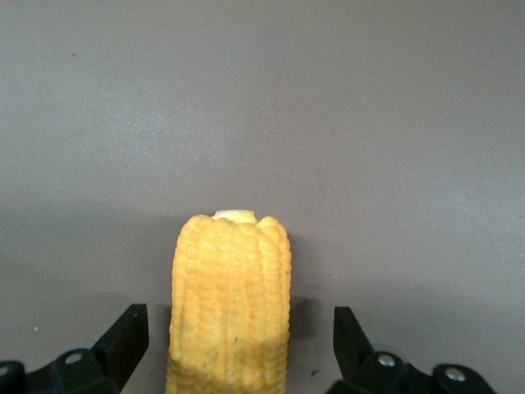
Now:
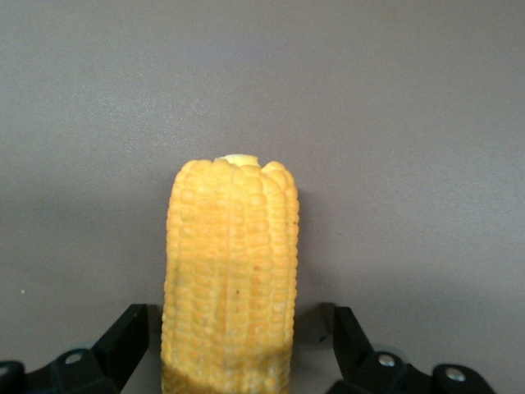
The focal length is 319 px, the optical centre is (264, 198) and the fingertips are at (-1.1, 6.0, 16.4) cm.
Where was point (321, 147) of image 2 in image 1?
[312, 195]
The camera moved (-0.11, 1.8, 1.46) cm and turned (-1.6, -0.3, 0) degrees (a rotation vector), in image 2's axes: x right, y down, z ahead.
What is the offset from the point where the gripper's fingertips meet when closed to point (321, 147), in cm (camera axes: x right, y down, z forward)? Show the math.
Same point in image 1: (312, 195)
Lens distortion: small
With the camera's turn undone = (312, 195) rotated by (1.6, 0.3, 0) degrees = (314, 186)
Parallax in y = 186 - 147 = 39 px
Pixels from centre = 186 - 198 = -12 px
Depth = (focal length * move down - pixels from centre * move ahead) / parallax = (319 * 1.8 - (-12) * 1.46) / 39 = (574.2 - (-17.52)) / 39 = 591.72 / 39 = 15.2 cm
Right of the camera = (x - centre x) * depth / focal length = (321 - 264) * 15.2 / 319 = 2.7 cm
Down from the camera = (y - centre y) * depth / focal length = (147 - 198) * 15.2 / 319 = -2.4 cm
Offset = (right, down, depth) - fingertips = (2.7, -2.4, 15.2) - (-1.1, 6.0, 16.4) = (3.8, -8.4, -1.2) cm
Between the fingers? no
